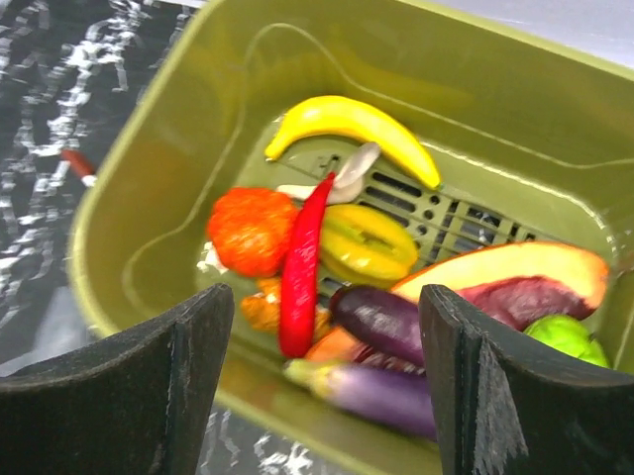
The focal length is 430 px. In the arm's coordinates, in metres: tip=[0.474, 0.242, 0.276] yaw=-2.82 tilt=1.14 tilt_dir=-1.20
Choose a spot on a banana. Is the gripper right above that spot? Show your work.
Banana: at (325, 114)
Where the gripper would land: (352, 323)
Offset right in the picture ≈ -0.025 m
Offset up in the picture ≈ 0.190 m
Picture right, in the arm's axes = (cos(yaw), sin(yaw)) = (cos(-2.82), sin(-2.82)) = (-0.949, -0.316)
Picture up, in the arm's axes = (-sin(yaw), cos(yaw)) = (0.316, -0.949)
Move = offset right × picture right + offset up × picture up = -0.025 × (-0.949, -0.316) + 0.190 × (0.316, -0.949) = (0.084, -0.172) m
Target = tip + move = (0.474, 0.242) + (0.084, -0.172) = (0.558, 0.070) m
Length of the move = √(0.084² + (-0.172)²) = 0.191 m
Lined up (within 0.02 m)? 0.191 ≥ 0.02, so no
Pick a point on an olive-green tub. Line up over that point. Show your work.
Olive-green tub: at (590, 158)
Where the gripper would land: (352, 323)
Offset right in the picture ≈ 0.190 m
Offset up in the picture ≈ 0.127 m
Picture right, in the arm's axes = (cos(yaw), sin(yaw)) = (cos(-2.82), sin(-2.82)) = (-0.949, -0.316)
Picture up, in the arm's axes = (-sin(yaw), cos(yaw)) = (0.316, -0.949)
Move = offset right × picture right + offset up × picture up = 0.190 × (-0.949, -0.316) + 0.127 × (0.316, -0.949) = (-0.140, -0.181) m
Target = tip + move = (0.474, 0.242) + (-0.140, -0.181) = (0.334, 0.061) m
Length of the move = √((-0.140)² + (-0.181)²) = 0.229 m
Lined up before moving (within 0.02 m)? 0.229 ≥ 0.02, so no
